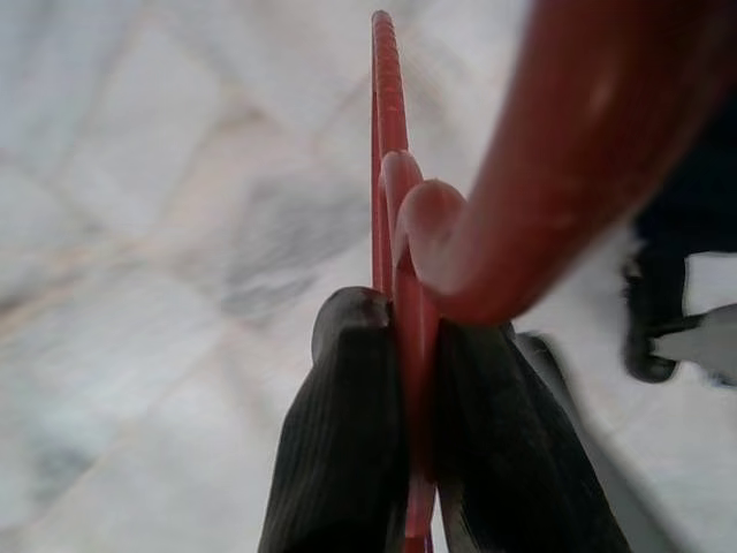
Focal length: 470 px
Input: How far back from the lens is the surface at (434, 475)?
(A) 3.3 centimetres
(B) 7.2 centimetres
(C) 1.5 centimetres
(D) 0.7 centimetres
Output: (B)
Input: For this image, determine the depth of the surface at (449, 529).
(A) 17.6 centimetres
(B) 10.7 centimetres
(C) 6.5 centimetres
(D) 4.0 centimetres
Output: (C)
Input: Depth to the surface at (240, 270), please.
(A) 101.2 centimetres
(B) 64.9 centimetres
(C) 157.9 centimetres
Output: (B)
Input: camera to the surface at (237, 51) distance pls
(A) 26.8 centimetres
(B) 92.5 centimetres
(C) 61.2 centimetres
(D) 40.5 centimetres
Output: (C)
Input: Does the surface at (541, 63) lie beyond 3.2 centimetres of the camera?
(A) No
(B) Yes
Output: (B)
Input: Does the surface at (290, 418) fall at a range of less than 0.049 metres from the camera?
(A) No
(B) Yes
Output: (A)
